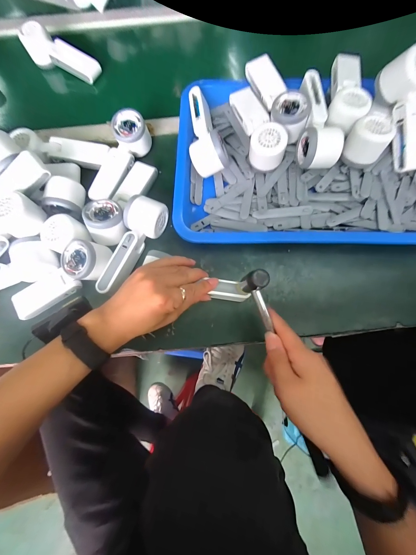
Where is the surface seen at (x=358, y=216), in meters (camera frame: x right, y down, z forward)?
(0.243, -0.098, 0.368)

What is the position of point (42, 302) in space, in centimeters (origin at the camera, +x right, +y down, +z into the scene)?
(-26.1, 3.9, 35.8)

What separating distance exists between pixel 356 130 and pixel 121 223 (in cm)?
39.0

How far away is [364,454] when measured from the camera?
0.721ft

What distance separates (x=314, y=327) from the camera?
34.6cm

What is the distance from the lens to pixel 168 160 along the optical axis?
450mm

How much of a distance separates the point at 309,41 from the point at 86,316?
120.2 cm

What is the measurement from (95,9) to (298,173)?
66.6cm

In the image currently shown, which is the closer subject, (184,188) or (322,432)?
(322,432)

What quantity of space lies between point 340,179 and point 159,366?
997 mm

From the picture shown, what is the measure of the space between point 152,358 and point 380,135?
106.7cm

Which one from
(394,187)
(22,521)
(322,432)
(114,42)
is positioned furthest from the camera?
(22,521)

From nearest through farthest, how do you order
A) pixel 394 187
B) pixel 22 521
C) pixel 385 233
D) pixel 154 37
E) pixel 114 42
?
pixel 385 233
pixel 394 187
pixel 114 42
pixel 154 37
pixel 22 521

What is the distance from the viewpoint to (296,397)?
231 millimetres

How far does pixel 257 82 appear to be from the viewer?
0.410 m

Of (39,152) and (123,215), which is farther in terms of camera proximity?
(39,152)

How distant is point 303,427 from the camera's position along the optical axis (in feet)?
0.740

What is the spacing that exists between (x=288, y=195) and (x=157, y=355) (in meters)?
0.937

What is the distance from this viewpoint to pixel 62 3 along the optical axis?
0.598m

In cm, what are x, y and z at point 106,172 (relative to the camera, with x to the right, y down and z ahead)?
(-18.2, -18.8, 41.1)

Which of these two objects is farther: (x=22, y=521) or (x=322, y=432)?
(x=22, y=521)

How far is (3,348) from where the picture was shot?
14.77 inches

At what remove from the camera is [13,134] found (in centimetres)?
39.5
